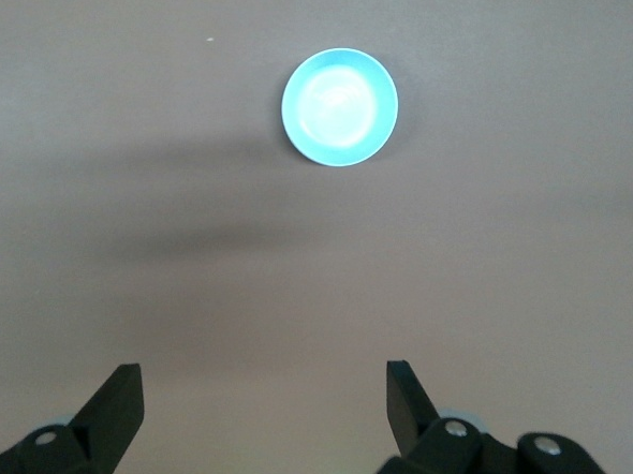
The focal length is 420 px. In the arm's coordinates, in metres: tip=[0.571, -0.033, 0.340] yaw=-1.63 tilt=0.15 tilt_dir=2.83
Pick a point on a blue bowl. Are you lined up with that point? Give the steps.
Blue bowl: pixel (340, 93)
Going straight down, the gripper lands at: (290, 194)
Offset right in the picture ≈ 0.058 m
Offset up in the picture ≈ 0.116 m
Picture right, in the arm's axes = (cos(yaw), sin(yaw)) = (cos(-1.63), sin(-1.63)) = (-0.059, -0.998)
Picture up, in the arm's axes = (-sin(yaw), cos(yaw)) = (0.998, -0.059)
Move = offset right · picture right + offset up · picture up = 0.058 · (-0.059, -0.998) + 0.116 · (0.998, -0.059) = (0.112, -0.065) m
New position = tip + move = (0.571, -0.033) + (0.112, -0.065) = (0.683, -0.098) m
Length of the move = √(0.112² + (-0.065)²) = 0.129 m
Lined up (within 0.02 m)? 0.129 ≥ 0.02, so no
